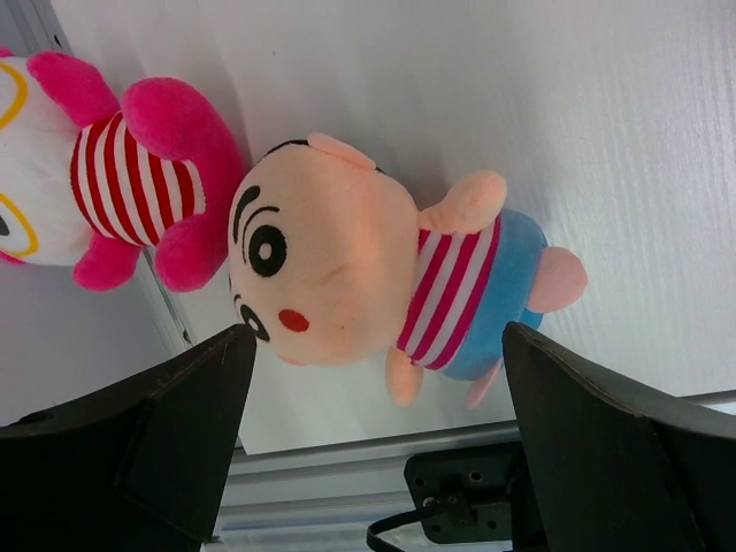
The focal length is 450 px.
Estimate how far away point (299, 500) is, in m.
0.360
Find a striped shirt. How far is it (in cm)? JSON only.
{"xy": [131, 192], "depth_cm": 24.3}
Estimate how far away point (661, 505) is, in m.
0.065
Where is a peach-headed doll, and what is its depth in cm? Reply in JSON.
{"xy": [346, 275], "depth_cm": 18.9}
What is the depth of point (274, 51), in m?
0.260
